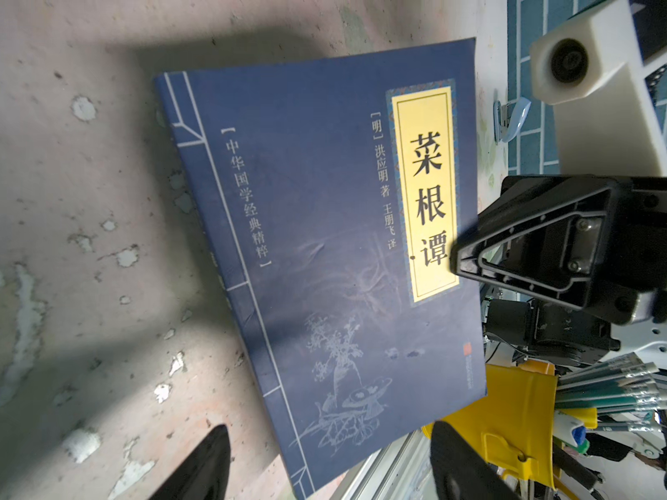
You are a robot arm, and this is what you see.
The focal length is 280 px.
which is deeper point (52, 420) or point (598, 216)
Answer: point (598, 216)
Quick one: depth of point (588, 256)? (in cm) Just the number.
Answer: 13.1
depth of point (367, 173)
(in cm) Just the number.
Answer: 12.2
How far are point (98, 461) and point (598, 216) from each other? (in cm) Just the number.
Answer: 22.3
Depth to point (416, 362), please. (in cm) Just the number.
Answer: 14.8
Determine whether point (620, 116) is located at a distance greater than 22 centimeters from the camera. Return a boolean.
Answer: false
I'd like the distance from the camera to point (98, 461). (in cm) Just the number.
Answer: 9.7
